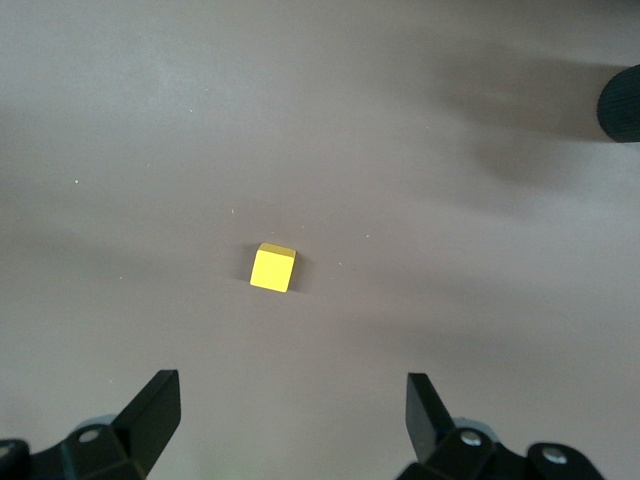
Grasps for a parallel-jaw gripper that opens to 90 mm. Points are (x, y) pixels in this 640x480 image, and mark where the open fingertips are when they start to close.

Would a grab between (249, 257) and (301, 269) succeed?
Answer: Yes

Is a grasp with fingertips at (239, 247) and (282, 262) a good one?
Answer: No

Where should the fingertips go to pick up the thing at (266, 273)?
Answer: [[250, 259], [299, 270]]

